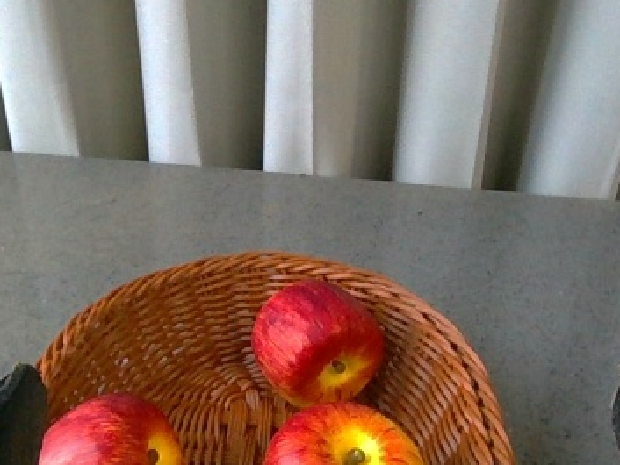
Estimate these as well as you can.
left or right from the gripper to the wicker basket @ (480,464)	right
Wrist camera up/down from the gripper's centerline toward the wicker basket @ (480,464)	down
